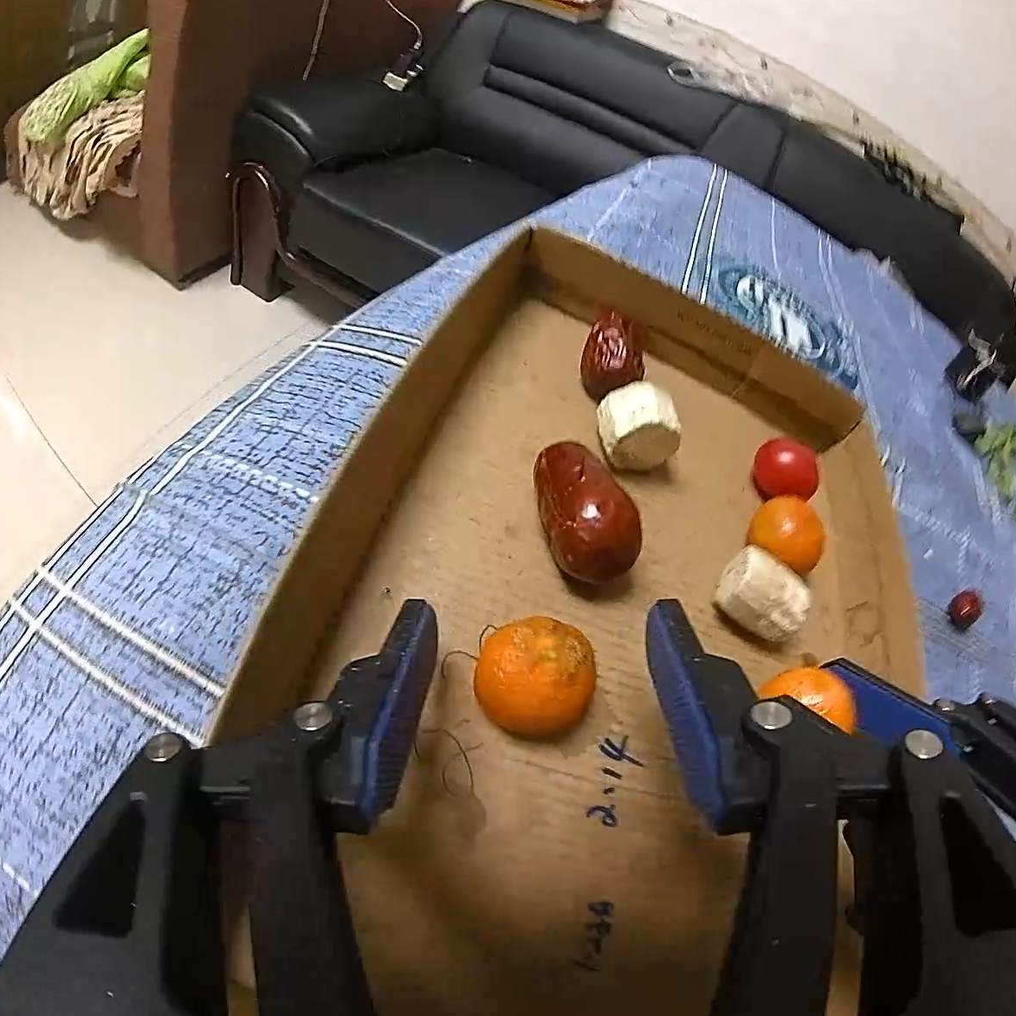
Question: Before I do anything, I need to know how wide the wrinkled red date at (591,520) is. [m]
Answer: 0.027 m wide.

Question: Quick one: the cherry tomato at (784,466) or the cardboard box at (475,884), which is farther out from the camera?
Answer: The cherry tomato is deeper.

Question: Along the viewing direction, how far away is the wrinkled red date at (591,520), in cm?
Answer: Close to 15.0 cm.

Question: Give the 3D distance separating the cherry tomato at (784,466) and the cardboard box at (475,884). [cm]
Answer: 19.5 cm

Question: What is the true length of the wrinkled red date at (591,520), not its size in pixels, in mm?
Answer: Maybe 45 mm.

